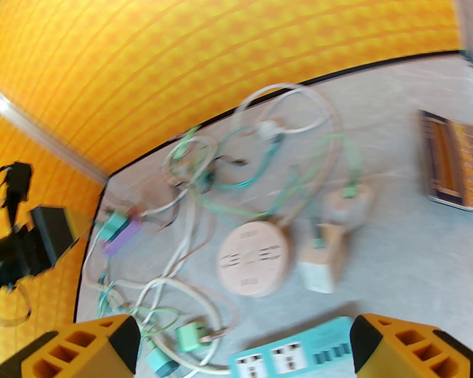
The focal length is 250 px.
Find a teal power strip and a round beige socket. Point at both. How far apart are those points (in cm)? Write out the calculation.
Teal power strip: pixel (288, 354), depth ~ 22.8 cm
Round beige socket: pixel (254, 259), depth ~ 31.1 cm
Gap in the image plane ~ 9.9 cm
Depth gap = 31.1 - 22.8 = 8.3 cm
Straight-line distance = sqrt(gap in the image plane**2 + depth gap**2) = sqrt(9.9**2 + 8.3**2) = 12.9 cm
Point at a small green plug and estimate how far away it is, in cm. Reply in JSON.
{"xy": [319, 241], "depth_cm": 24.2}
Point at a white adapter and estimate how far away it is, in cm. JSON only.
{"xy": [317, 265], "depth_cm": 22.8}
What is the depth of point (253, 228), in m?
0.34
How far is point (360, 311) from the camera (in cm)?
23.4
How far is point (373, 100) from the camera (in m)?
0.35
